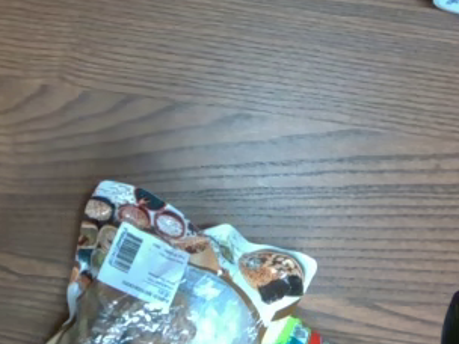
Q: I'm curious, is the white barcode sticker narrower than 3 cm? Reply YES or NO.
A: NO
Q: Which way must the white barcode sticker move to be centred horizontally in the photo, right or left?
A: right
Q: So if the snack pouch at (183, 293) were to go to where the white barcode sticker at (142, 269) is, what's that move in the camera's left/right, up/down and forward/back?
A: 2.5 cm to the left / 1.4 cm up / 0.2 cm forward
